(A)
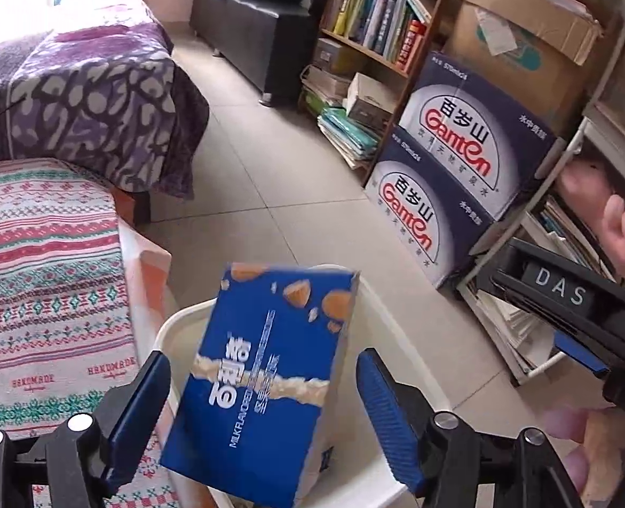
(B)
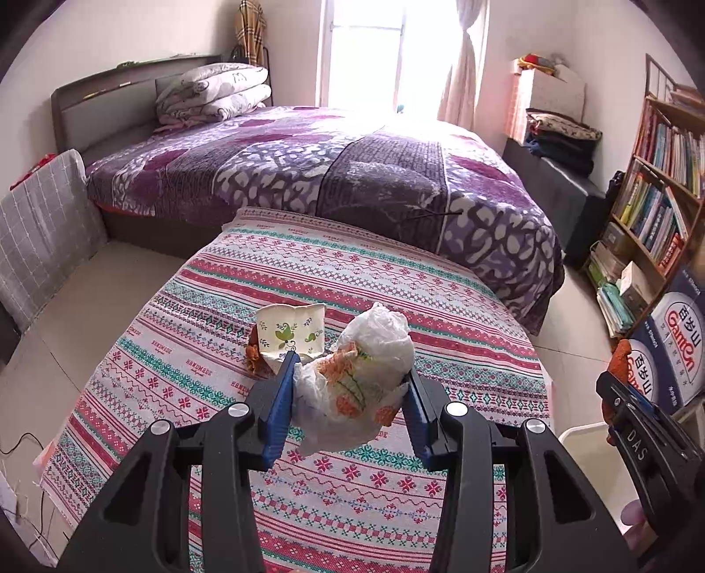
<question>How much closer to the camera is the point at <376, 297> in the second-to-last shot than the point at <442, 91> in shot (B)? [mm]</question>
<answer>1411mm.</answer>
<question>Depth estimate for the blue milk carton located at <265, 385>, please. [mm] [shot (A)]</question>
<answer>102mm.</answer>
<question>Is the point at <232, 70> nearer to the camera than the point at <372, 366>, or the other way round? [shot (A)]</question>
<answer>The point at <372, 366>.</answer>
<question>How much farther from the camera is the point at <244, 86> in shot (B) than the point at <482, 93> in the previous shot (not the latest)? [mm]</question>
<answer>711mm.</answer>
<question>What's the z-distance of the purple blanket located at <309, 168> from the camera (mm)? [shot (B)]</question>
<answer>556mm.</answer>
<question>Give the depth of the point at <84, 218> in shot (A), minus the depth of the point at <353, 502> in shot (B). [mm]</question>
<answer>97mm.</answer>
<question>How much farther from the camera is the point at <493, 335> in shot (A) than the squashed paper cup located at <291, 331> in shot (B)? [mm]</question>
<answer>381mm.</answer>
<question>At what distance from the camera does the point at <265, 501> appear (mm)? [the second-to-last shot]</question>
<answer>82mm.</answer>
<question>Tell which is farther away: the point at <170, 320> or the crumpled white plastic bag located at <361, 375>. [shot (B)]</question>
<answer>The point at <170, 320>.</answer>
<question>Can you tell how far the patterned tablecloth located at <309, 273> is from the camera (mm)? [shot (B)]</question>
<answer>407mm.</answer>
